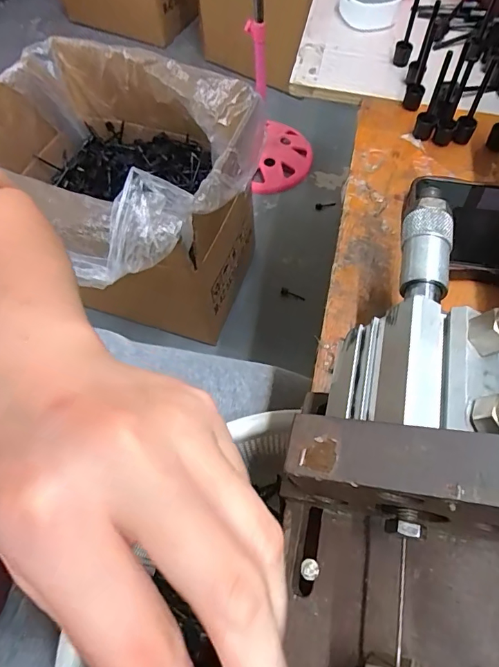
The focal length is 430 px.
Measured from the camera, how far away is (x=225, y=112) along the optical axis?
78.9 cm

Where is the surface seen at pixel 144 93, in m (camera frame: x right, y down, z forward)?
(-0.202, -0.477, 0.882)

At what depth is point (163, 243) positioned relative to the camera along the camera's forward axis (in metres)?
0.645

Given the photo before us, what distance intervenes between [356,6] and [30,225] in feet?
1.150

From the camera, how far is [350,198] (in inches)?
12.00

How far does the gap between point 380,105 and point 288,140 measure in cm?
103.3

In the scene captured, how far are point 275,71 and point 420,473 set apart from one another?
1.586 metres

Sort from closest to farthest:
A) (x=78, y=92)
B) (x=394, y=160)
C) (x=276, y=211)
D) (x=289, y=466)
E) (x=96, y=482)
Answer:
(x=96, y=482) → (x=289, y=466) → (x=394, y=160) → (x=78, y=92) → (x=276, y=211)

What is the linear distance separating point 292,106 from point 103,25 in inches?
29.63

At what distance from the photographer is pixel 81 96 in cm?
96.5

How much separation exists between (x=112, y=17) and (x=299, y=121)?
0.745 metres

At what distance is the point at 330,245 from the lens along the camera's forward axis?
44.51 inches

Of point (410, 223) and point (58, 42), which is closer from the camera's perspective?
point (410, 223)

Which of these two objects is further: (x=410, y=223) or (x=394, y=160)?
(x=394, y=160)

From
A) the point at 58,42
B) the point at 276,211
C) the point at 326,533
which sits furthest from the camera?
the point at 276,211

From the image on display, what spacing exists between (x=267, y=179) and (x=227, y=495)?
1253mm

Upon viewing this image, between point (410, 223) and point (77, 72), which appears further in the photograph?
point (77, 72)

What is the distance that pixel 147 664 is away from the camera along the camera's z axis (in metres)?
0.104

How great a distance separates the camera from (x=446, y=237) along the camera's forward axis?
193mm

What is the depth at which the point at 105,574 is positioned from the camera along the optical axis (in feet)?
0.345

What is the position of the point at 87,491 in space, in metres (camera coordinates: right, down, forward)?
(-0.037, 0.037, 0.106)

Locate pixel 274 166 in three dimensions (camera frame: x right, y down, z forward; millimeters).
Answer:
(80, -492, 1268)

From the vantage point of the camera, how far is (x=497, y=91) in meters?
0.351
